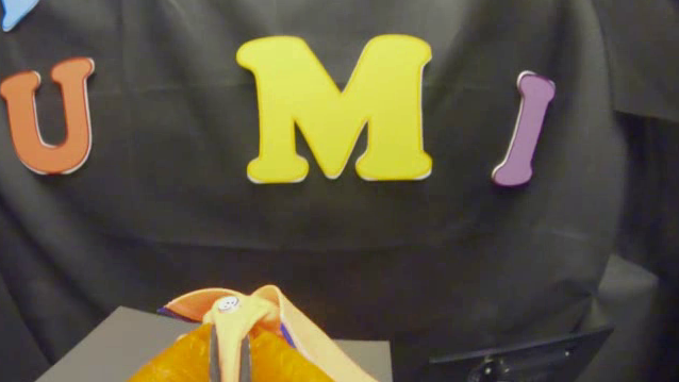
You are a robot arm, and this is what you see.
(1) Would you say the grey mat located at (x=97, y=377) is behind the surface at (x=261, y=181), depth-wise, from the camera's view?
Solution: No.
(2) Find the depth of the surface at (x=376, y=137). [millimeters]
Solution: Looks like 657 millimeters.
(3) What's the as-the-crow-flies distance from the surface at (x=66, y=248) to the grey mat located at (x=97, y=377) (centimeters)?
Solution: Best guess: 64.2 centimeters.
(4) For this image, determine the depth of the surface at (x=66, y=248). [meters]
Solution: Roughly 0.689 meters.
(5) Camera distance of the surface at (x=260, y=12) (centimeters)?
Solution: Maybe 57.1 centimeters.
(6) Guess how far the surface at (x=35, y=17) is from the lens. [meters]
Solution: I'd estimate 0.493 meters.
